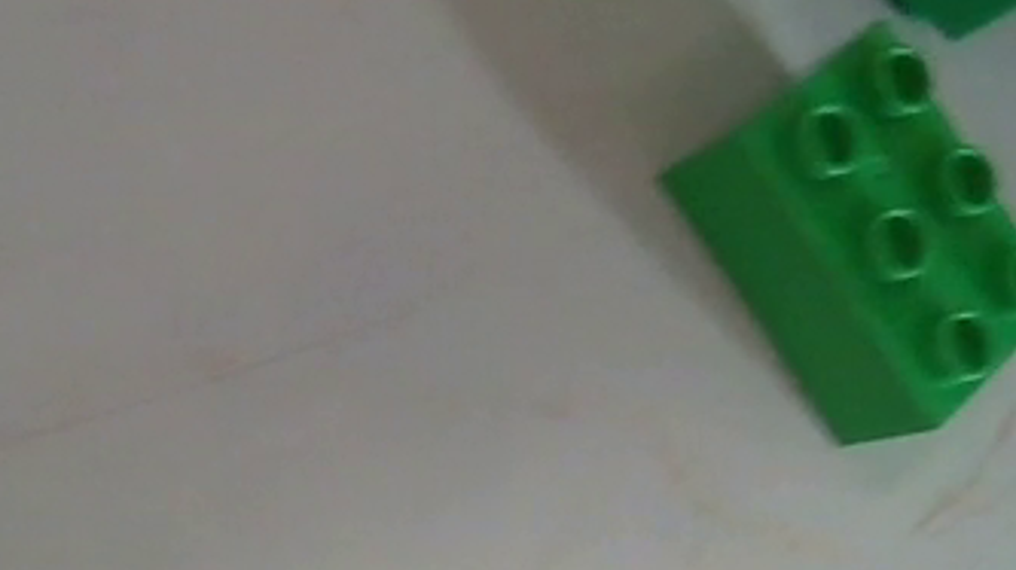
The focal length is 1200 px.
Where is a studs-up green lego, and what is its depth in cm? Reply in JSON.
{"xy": [868, 242], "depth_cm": 15.1}
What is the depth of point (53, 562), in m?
0.13
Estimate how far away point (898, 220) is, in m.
0.15
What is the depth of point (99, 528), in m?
0.14
